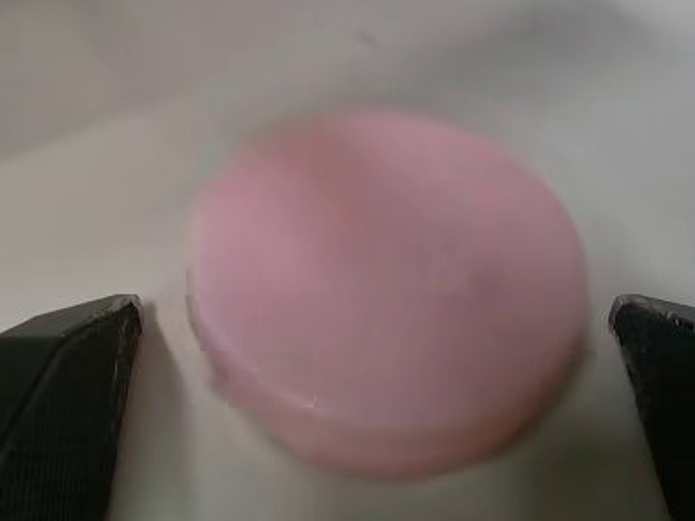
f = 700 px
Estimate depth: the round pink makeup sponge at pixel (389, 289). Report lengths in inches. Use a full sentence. The distance from the camera to the round pink makeup sponge at pixel (389, 289) is 3.5 inches.
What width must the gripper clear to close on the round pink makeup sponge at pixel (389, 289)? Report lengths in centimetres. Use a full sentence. Edge to edge, the round pink makeup sponge at pixel (389, 289) spans 5.2 centimetres.
